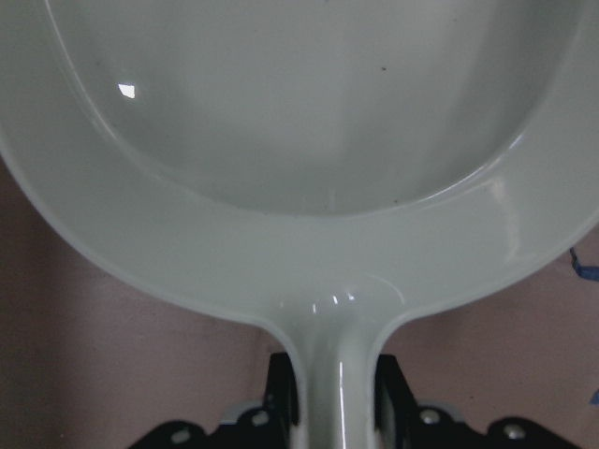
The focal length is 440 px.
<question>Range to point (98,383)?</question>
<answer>The camera is 31.3 centimetres from point (98,383).</answer>
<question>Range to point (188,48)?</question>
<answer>The camera is 17.0 centimetres from point (188,48).</answer>
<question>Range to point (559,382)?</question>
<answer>The camera is 31.4 centimetres from point (559,382).</answer>
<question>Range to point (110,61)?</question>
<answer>The camera is 16.8 centimetres from point (110,61).</answer>
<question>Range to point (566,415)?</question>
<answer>The camera is 32.5 centimetres from point (566,415).</answer>
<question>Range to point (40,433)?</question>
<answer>The camera is 33.0 centimetres from point (40,433).</answer>
